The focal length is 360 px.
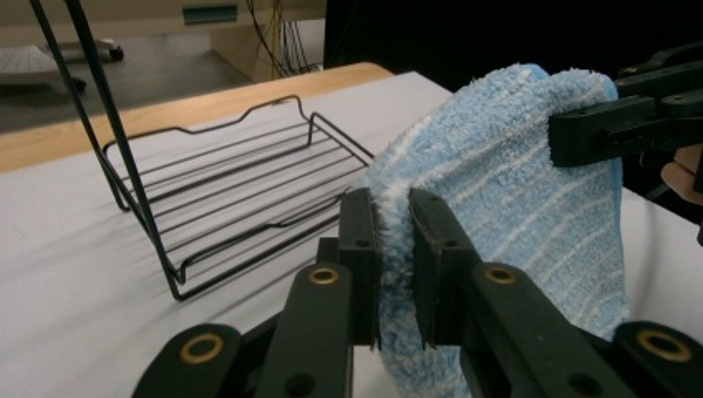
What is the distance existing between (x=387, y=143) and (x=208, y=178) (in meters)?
0.216

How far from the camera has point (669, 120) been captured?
0.143 m

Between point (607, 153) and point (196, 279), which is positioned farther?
point (196, 279)

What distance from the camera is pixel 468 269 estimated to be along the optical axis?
7.3 centimetres

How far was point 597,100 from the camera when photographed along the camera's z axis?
0.152m

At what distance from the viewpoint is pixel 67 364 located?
8.30 inches

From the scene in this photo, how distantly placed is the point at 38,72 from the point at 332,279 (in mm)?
1816

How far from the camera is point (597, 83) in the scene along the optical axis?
15.0 centimetres

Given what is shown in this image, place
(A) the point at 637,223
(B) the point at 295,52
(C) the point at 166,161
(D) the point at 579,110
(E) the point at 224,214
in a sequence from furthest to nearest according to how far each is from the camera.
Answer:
(B) the point at 295,52
(A) the point at 637,223
(C) the point at 166,161
(E) the point at 224,214
(D) the point at 579,110

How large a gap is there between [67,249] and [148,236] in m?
0.054

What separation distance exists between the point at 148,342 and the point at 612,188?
0.278 meters

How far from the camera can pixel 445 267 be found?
7.4 cm

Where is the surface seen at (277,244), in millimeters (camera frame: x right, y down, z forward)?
(-62, 38, 301)

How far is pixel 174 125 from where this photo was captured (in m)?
0.437

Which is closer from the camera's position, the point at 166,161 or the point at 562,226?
the point at 562,226

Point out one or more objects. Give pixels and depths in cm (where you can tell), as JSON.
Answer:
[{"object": "wire rack", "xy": [241, 191]}, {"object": "terry cloth", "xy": [395, 249], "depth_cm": 9.3}]

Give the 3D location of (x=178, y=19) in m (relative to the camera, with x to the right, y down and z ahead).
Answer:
(-0.626, -0.650, 1.288)

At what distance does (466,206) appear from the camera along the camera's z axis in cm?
12.7
